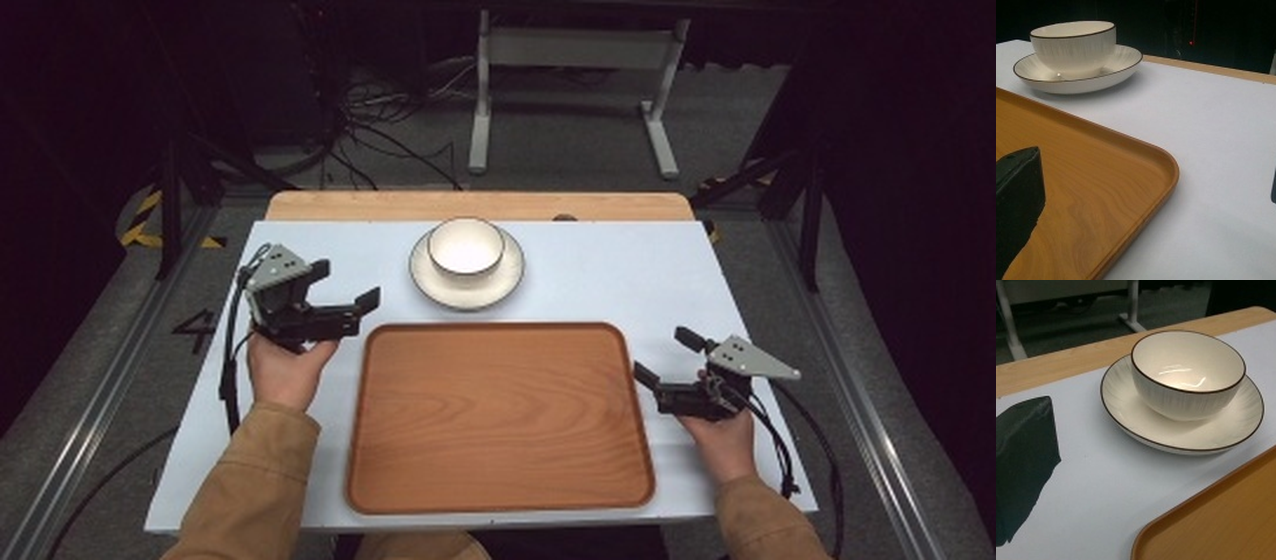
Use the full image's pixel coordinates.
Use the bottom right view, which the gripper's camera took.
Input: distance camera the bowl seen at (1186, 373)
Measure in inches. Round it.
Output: about 14 inches
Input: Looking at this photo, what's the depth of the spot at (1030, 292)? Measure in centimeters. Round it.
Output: about 158 centimeters
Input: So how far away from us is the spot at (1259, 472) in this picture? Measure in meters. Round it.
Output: about 0.27 meters
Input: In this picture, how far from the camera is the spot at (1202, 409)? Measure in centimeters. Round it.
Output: about 26 centimeters
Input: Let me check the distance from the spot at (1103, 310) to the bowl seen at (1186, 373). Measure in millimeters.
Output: about 2042 millimeters
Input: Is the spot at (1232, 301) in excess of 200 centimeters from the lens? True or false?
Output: false
